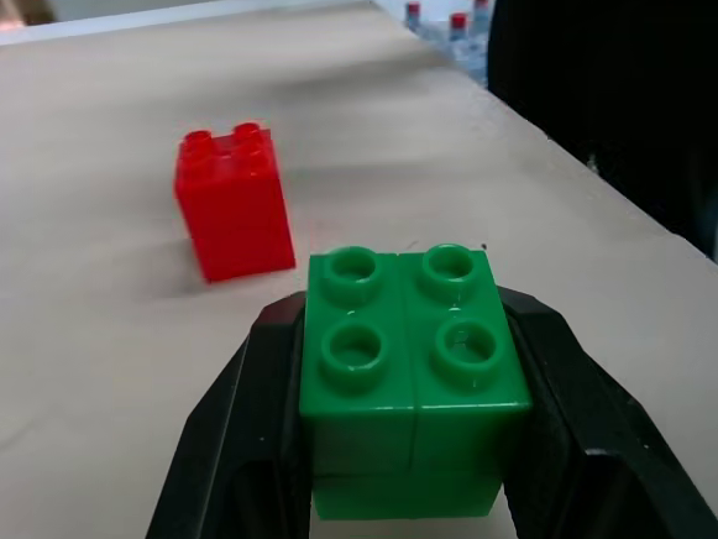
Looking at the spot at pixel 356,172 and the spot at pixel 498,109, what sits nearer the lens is the spot at pixel 356,172.
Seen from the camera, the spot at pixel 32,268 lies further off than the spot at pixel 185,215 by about 2.5 cm.
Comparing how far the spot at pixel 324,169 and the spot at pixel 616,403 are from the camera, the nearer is the spot at pixel 616,403.
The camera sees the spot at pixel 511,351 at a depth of 7.2 cm.
